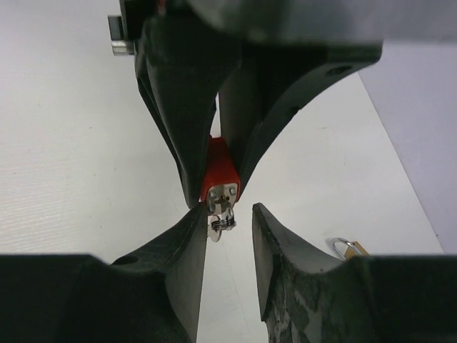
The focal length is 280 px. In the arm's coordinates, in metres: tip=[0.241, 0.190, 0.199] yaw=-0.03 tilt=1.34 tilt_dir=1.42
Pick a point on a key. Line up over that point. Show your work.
Key: pixel (220, 224)
Spot straight below the gripper: (229, 209)
Offset right in the image ≈ -0.003 m
Offset up in the image ≈ -0.007 m
Image right, in the arm's axes = (cos(yaw), sin(yaw)) = (cos(-0.03), sin(-0.03)) = (1.000, -0.030)
Image up, in the arm's axes = (-sin(yaw), cos(yaw)) = (0.030, 1.000)
Move = offset right * image right + offset up * image up = -0.003 * (1.000, -0.030) + (-0.007) * (0.030, 1.000) = (-0.003, -0.007) m
Goal = tip + move = (0.241, 0.190) + (-0.003, -0.007) = (0.238, 0.183) m
Distance to move = sqrt((-0.003)^2 + (-0.007)^2) = 0.008 m
Lined up to begin with (within 0.02 m)? 0.008 < 0.02, so yes
